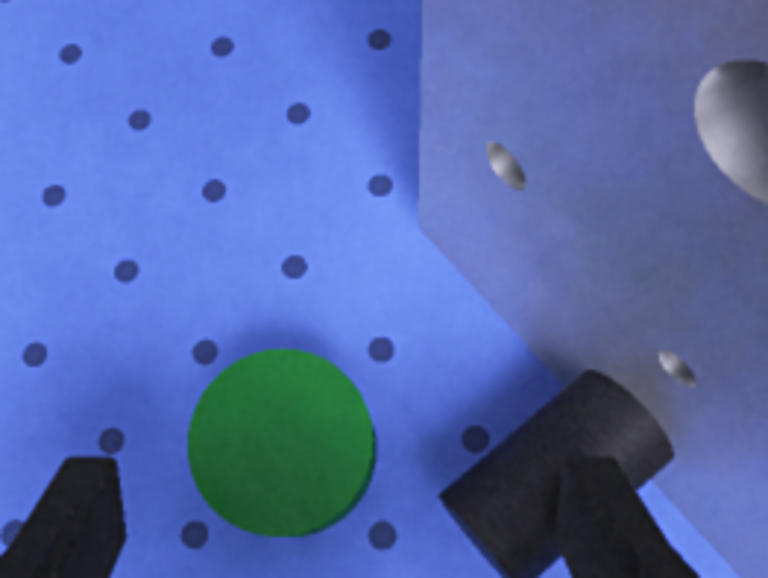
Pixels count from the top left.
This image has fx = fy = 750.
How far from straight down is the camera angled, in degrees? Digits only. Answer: 19
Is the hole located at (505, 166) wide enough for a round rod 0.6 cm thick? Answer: yes
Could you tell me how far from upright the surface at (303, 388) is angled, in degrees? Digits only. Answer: 90
